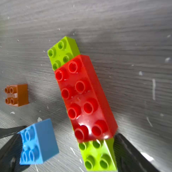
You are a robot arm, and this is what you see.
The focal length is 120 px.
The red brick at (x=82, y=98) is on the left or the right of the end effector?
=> Right
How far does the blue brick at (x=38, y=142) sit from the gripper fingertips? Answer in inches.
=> About 1.3 inches
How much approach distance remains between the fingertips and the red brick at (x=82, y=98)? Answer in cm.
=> About 2.4 centimeters
